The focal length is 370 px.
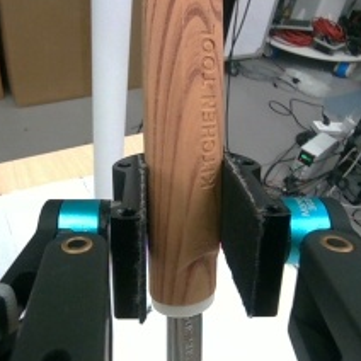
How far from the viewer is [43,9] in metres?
1.57

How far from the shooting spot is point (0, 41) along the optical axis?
1.74m

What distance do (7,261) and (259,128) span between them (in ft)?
5.72

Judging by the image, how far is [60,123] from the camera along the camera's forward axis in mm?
1781

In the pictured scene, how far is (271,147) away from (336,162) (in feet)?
1.10

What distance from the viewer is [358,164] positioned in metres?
1.56

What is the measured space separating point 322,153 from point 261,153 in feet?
1.01

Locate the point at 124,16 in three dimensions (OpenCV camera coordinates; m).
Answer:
(-0.026, -0.076, 0.166)

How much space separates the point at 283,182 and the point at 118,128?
1.58m

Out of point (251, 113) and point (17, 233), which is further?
point (251, 113)

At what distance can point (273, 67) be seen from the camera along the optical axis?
261.2 centimetres

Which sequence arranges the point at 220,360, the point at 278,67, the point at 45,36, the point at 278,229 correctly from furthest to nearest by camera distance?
the point at 278,67 > the point at 45,36 > the point at 220,360 > the point at 278,229

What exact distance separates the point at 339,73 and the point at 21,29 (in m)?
2.11

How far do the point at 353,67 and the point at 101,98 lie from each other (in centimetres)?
294.7

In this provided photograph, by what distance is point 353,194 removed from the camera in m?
1.62

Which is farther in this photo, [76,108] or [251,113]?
[251,113]

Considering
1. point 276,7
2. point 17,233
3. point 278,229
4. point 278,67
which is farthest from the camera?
point 278,67

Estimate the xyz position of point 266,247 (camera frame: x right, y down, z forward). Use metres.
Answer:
(0.017, 0.013, 0.076)

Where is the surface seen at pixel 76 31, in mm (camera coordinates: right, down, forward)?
(-502, -714, 1712)

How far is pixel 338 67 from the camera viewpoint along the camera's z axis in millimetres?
2652

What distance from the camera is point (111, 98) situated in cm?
19.0

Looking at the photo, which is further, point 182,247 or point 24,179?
point 24,179

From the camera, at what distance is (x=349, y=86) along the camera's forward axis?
8.422 ft
